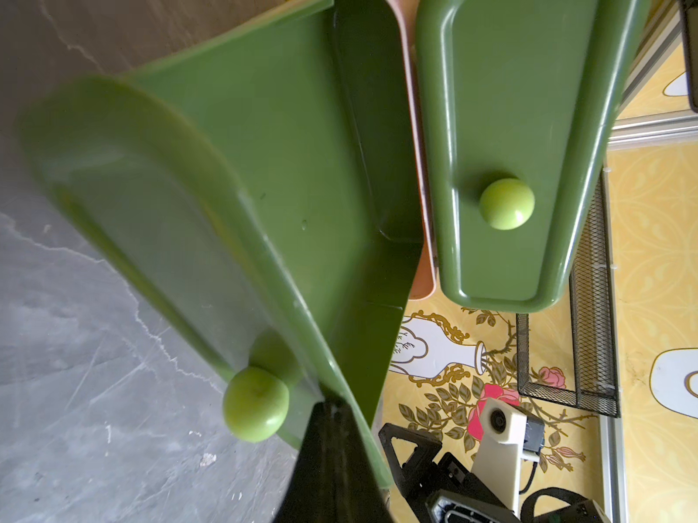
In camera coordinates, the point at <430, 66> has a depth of 13 centimeters.
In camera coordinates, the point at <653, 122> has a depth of 57 centimeters.
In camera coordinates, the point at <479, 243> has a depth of 18 centimeters.
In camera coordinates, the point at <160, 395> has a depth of 17 centimeters.
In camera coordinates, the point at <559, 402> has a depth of 58 centimeters.
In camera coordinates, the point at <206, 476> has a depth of 21 centimeters.
